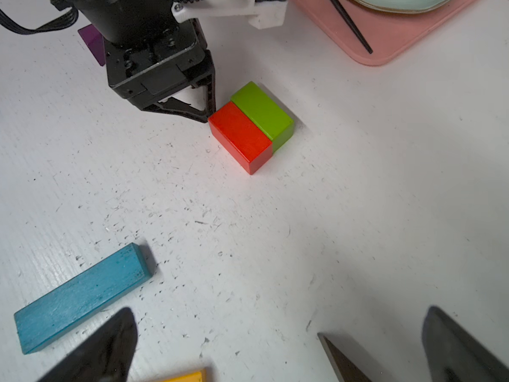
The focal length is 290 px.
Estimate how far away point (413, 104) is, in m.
0.32
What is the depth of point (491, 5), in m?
0.40
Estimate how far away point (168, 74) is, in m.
0.20
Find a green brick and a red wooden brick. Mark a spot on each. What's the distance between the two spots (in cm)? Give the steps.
Green brick: at (250, 99), depth ≈ 27.9 cm
Red wooden brick: at (238, 134), depth ≈ 26.4 cm
Difference across the image ≈ 3.4 cm
Depth difference = 27.9 - 26.4 = 1.5 cm
Straight-line distance = √(difference across the image² + depth difference²) = √(3.4² + 1.5²) = 3.7 cm
